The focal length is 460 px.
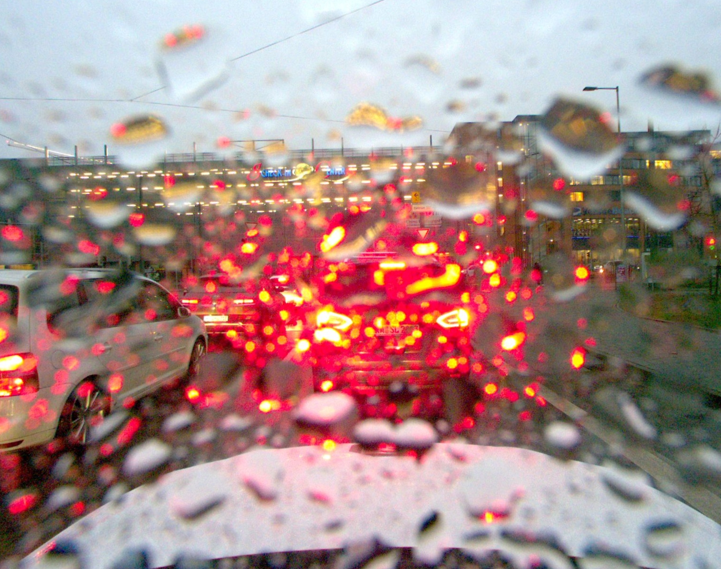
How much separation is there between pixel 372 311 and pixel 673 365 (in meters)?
4.71

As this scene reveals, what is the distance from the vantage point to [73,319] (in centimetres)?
400

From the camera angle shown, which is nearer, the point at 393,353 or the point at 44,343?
the point at 44,343

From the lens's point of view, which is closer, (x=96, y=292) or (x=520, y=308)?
(x=96, y=292)

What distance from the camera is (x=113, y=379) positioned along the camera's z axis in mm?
4545

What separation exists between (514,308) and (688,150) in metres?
7.81

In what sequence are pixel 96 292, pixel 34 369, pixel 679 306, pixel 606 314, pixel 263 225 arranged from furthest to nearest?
pixel 263 225
pixel 679 306
pixel 606 314
pixel 96 292
pixel 34 369

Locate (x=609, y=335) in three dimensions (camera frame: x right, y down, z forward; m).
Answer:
(5.16, 1.02, 9.28)

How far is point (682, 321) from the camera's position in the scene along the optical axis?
9996 millimetres

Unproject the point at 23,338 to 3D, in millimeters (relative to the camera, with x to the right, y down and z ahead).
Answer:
(-2569, 402, 3634)

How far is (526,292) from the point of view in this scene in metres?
23.0

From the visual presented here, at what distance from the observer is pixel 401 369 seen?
15.6 ft

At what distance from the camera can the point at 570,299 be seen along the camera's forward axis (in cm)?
1710

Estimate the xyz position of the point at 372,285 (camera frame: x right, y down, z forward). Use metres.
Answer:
(0.14, 0.01, 4.87)

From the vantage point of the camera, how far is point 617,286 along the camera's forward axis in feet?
74.2

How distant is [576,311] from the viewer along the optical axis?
13381mm

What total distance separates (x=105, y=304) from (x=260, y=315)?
5821mm

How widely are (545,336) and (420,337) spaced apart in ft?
19.5

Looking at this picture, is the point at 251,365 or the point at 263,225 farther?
the point at 263,225

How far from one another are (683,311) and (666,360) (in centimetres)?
650

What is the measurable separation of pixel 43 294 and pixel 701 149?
17576 mm

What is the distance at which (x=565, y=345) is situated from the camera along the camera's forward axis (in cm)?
882

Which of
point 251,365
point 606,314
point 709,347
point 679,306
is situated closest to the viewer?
point 709,347
